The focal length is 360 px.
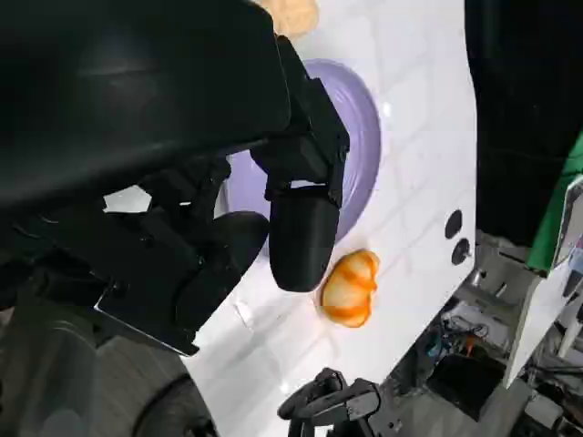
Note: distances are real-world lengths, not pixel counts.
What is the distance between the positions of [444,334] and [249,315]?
1254 millimetres

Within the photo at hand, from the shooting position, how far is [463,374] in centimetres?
237.0

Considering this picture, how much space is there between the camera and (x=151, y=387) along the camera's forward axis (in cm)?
112.5

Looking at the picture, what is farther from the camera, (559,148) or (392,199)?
(559,148)

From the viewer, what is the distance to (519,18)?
67.6cm

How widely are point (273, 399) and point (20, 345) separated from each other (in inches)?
11.96

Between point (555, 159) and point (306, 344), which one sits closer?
point (306, 344)

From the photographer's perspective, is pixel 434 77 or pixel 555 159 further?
pixel 555 159

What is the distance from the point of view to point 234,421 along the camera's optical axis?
428 millimetres

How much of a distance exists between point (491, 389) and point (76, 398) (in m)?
2.55

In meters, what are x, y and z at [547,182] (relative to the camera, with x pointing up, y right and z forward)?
(0.087, 0.576, 0.816)

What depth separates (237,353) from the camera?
396 millimetres

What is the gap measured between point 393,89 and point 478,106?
0.51 m

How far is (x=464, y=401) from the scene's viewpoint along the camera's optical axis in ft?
7.32

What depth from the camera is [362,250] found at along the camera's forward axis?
48.5 cm

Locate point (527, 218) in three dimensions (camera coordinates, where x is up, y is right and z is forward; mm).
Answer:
(3, 582, 895)

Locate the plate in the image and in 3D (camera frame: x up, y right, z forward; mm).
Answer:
[360,137], at (95, 73, 410)

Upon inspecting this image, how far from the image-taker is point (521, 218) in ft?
2.98
